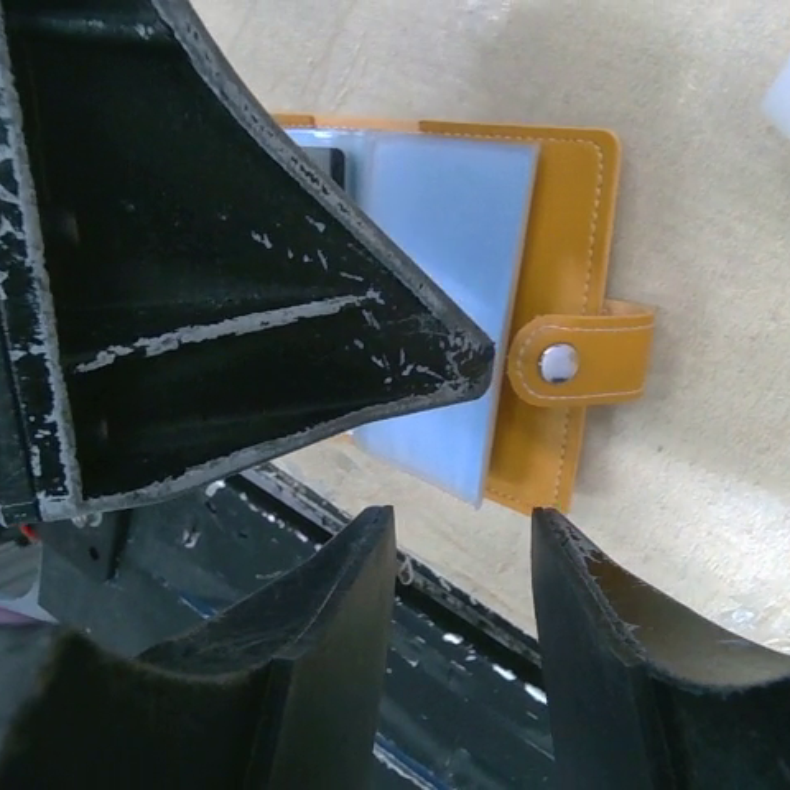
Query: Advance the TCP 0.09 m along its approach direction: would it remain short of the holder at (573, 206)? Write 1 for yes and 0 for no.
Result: 0
